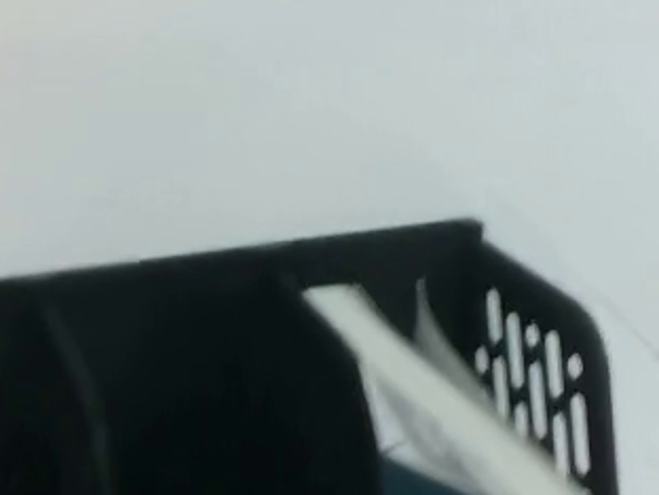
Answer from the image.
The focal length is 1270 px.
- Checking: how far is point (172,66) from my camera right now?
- approximately 414 mm
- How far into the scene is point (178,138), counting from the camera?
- approximately 424 mm
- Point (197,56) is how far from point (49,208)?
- approximately 69 mm
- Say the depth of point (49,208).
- approximately 415 mm
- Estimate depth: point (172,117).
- approximately 420 mm
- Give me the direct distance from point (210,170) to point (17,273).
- approximately 73 mm
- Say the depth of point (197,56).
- approximately 416 mm
